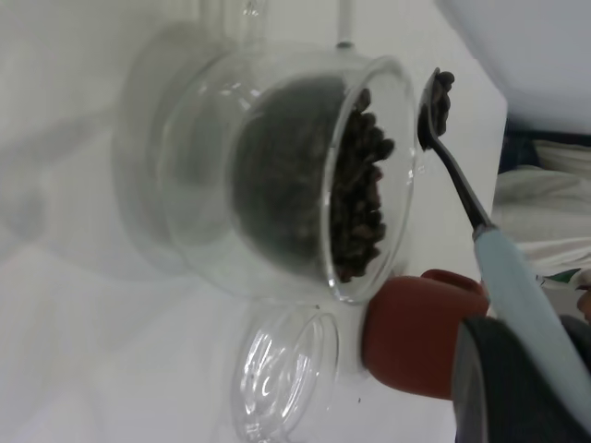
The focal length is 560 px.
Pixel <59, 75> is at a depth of 7in.
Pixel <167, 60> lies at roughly 8in from the camera.
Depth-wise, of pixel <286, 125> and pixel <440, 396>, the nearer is pixel <286, 125>.
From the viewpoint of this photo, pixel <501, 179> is 45in away.
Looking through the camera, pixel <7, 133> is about 6in away.
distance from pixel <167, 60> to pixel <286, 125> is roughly 2in
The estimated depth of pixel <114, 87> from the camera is 8in.
